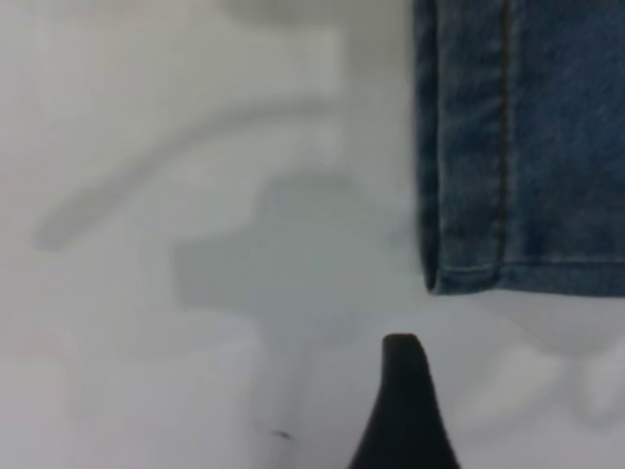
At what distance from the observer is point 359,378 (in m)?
0.137

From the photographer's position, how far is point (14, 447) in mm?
144

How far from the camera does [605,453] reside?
140mm

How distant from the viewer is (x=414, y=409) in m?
0.096

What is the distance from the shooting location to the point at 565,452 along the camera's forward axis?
0.459 feet

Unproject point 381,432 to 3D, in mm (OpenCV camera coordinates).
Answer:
(9, 29, 90)

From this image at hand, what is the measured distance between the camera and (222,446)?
14.2cm

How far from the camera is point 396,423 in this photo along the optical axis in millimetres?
92

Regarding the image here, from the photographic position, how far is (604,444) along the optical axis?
0.139 m

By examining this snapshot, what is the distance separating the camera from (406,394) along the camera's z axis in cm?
10.0

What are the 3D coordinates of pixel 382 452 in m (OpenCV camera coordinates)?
(0.009, 0.030, 0.084)
